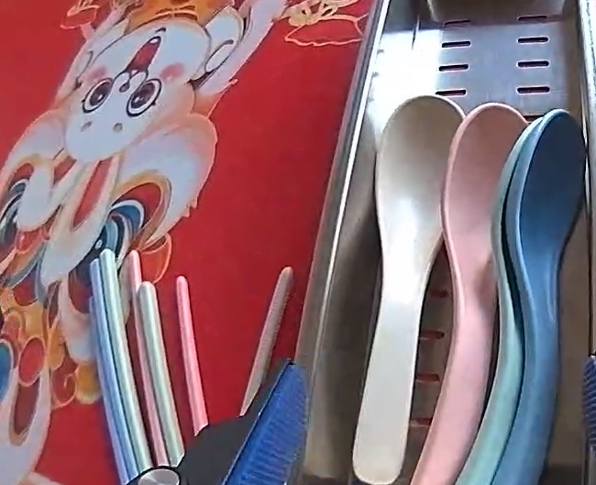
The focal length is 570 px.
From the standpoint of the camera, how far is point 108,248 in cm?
29.7

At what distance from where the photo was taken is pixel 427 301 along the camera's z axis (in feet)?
0.67

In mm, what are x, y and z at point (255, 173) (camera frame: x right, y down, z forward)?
(-21, -33, 272)

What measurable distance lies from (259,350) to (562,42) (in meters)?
0.19

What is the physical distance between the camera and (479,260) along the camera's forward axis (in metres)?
0.18

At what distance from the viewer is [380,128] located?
0.719 feet

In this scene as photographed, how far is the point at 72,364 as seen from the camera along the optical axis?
0.27 m

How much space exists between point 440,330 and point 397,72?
0.370ft

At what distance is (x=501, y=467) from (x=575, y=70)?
172mm

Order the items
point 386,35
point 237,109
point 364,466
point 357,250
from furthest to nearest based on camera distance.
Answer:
point 237,109 > point 386,35 > point 357,250 > point 364,466

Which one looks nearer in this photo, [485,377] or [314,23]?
[485,377]

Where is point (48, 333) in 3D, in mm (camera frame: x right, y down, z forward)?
(-142, 49, 293)

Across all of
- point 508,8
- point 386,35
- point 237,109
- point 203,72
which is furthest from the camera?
point 203,72

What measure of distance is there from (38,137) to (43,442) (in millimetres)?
224

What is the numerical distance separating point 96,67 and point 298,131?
0.21 meters

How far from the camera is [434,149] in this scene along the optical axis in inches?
8.38

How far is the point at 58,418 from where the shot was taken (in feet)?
0.87

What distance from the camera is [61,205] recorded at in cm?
33.5

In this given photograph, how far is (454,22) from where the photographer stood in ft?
0.86

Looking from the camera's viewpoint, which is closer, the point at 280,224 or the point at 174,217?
the point at 280,224

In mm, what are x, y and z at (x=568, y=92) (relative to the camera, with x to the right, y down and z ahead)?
(114, -66, 217)

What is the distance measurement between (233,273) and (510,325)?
128 millimetres

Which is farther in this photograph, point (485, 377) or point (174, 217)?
point (174, 217)
